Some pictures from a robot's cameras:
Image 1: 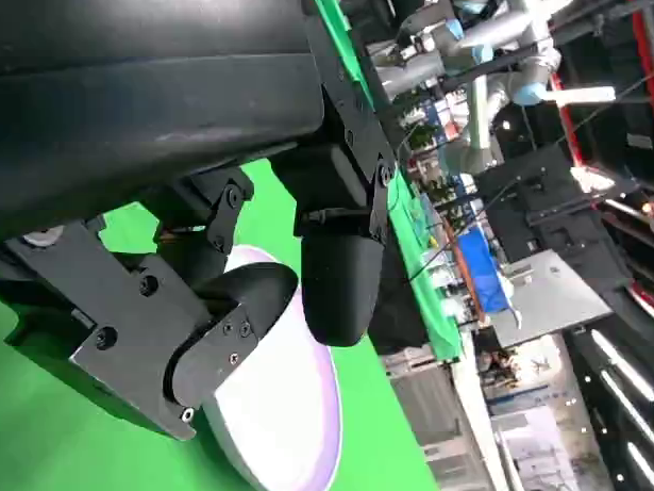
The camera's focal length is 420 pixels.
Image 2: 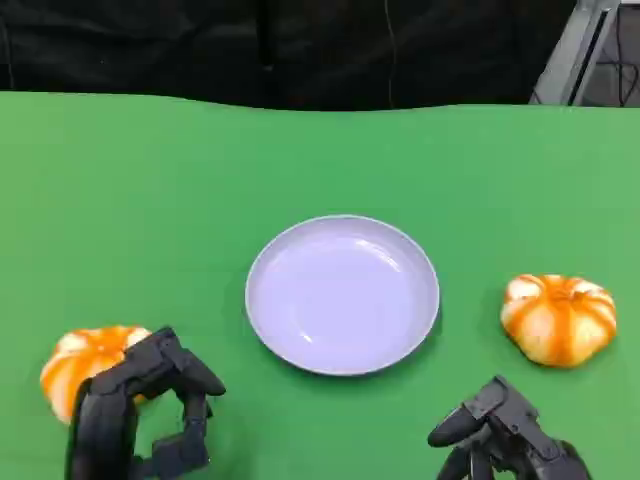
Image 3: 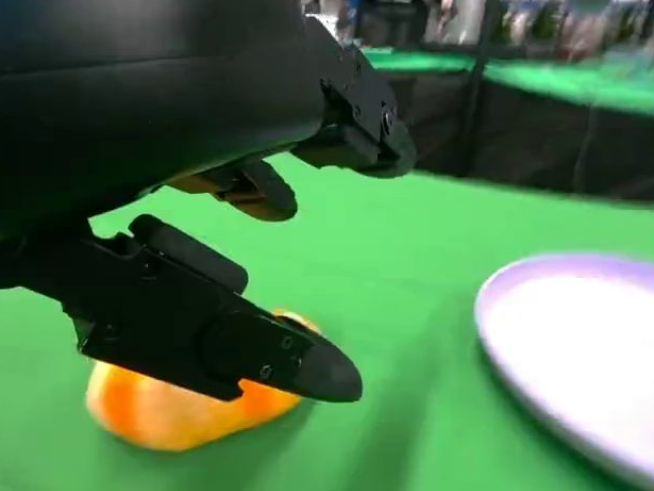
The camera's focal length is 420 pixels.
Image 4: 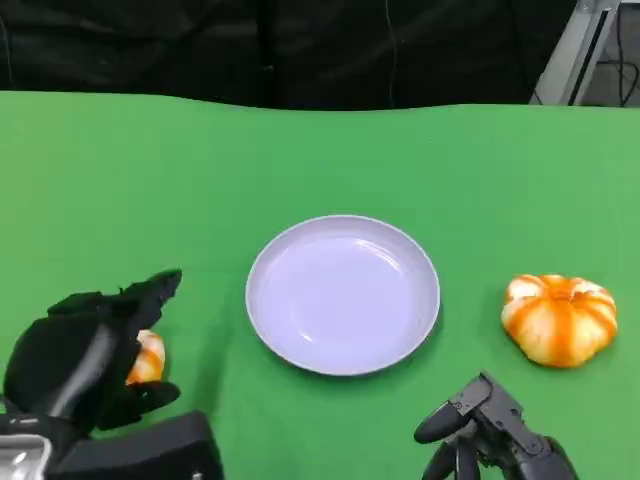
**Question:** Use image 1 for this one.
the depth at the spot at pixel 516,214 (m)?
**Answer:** 2.39 m

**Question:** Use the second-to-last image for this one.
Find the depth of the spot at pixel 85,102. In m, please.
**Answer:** 0.06 m

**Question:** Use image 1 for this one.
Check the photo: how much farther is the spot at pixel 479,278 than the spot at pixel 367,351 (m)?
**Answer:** 0.57 m

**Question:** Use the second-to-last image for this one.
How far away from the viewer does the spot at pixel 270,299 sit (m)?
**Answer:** 0.28 m

